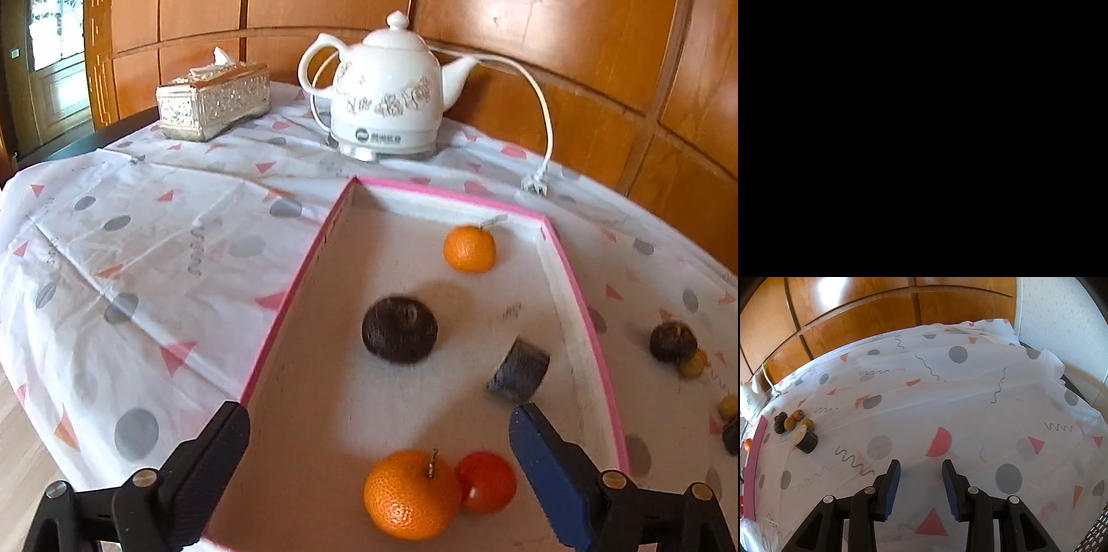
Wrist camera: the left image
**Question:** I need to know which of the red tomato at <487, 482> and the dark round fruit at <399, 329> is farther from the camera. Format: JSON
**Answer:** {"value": "dark round fruit"}

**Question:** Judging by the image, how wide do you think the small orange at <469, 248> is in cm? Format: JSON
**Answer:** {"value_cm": 4.1}

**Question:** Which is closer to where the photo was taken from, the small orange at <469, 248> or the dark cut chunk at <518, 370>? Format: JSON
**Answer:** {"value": "dark cut chunk"}

